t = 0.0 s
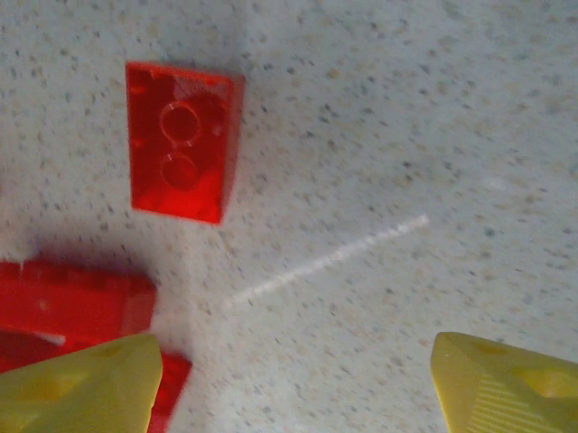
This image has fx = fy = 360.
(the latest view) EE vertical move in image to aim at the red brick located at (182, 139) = up
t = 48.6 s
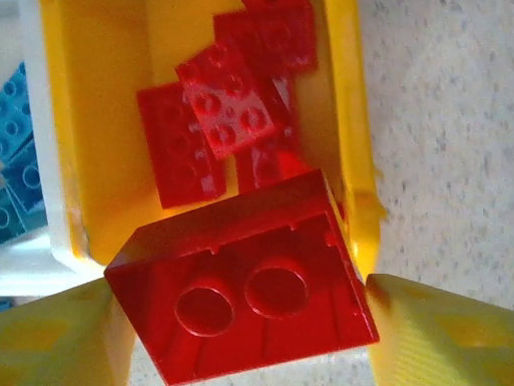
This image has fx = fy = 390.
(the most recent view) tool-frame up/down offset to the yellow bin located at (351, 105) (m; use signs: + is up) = +0.026
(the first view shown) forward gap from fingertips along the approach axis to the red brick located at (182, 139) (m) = 0.043
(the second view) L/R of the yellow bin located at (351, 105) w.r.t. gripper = right
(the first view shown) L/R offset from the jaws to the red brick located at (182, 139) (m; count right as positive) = -0.035
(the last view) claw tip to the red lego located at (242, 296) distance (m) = 0.010
